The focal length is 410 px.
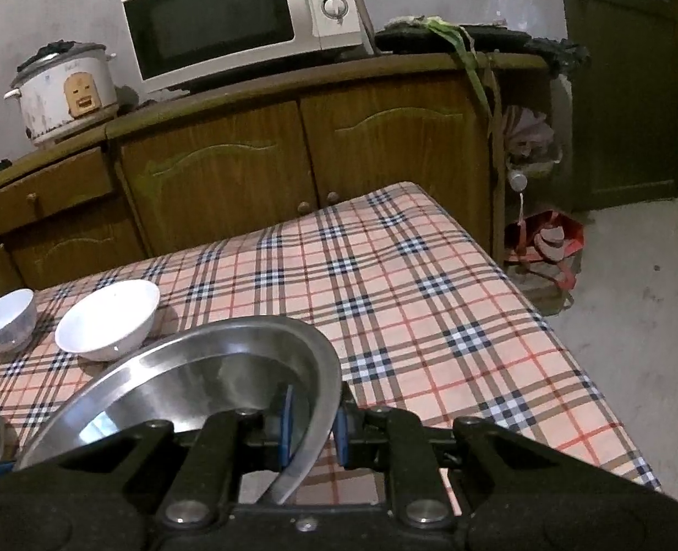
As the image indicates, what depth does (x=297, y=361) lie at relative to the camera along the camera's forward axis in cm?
16.5

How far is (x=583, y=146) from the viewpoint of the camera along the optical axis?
54.93 inches

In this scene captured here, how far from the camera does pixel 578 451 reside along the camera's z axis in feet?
0.860

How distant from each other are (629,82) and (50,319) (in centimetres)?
206.0

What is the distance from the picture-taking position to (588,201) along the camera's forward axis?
1.529m

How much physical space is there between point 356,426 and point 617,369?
107.2 centimetres

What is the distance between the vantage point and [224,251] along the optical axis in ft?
2.141

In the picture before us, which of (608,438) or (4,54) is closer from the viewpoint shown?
(608,438)

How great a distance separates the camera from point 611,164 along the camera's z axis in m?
1.456

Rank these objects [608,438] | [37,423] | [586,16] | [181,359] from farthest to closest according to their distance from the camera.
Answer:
[586,16]
[37,423]
[608,438]
[181,359]

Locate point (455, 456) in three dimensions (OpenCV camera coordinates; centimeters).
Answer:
(2.7, 4.0, 8.4)

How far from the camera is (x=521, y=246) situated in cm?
108.2

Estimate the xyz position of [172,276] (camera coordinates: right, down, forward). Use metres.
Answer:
(-0.264, -0.001, 0.618)

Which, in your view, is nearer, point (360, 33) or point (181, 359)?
point (181, 359)

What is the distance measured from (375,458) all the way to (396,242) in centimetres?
51.6

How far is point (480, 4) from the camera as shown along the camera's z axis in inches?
41.33

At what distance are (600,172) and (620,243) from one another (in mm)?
348

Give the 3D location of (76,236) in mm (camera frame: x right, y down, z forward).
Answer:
(-593, -96, 796)

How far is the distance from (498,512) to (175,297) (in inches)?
22.56

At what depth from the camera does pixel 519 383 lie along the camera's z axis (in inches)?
13.28

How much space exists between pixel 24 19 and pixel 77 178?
85.3 centimetres

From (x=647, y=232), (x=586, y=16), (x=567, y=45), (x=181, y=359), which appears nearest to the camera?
(x=181, y=359)

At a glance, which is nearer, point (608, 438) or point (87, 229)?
point (608, 438)
